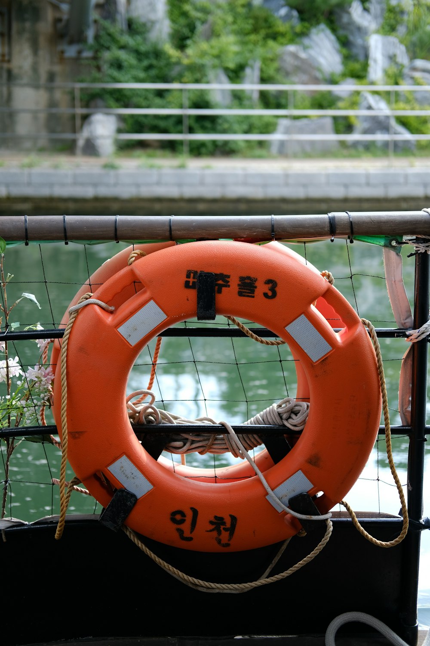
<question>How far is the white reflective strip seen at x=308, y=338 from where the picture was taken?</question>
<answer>Estimated at 2.314 m.</answer>
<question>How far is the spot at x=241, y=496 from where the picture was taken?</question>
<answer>Estimated at 2.376 m.</answer>
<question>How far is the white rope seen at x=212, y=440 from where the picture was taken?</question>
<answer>Estimated at 2.477 m.</answer>
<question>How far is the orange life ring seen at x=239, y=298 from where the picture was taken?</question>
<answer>Estimated at 2.307 m.</answer>
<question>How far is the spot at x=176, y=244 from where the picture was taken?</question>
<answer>Estimated at 2.370 m.</answer>
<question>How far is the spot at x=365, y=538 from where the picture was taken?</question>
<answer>Estimated at 2.492 m.</answer>
